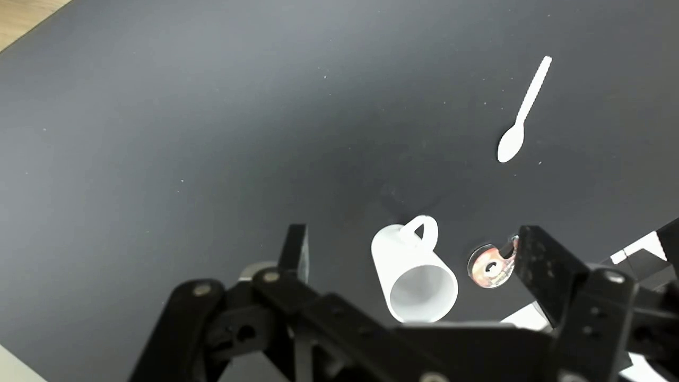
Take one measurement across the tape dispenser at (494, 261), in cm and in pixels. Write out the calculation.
True size ≈ 6.9 cm
Endpoints: (489, 243), (501, 284)
Size in the image = √((501 − 489)² + (284 − 243)²) = 43 px
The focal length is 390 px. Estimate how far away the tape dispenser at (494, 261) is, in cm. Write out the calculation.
Depth = focal length × true size ÷ size in the image = 390 × 6.9 ÷ 43 = 62.6 cm
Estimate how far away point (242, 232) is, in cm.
53.6
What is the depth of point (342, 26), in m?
0.467
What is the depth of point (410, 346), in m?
0.078
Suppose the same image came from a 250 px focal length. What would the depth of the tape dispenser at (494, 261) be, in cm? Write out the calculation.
Depth = focal length × true size ÷ size in the image = 250 × 6.9 ÷ 43 = 40.1 cm
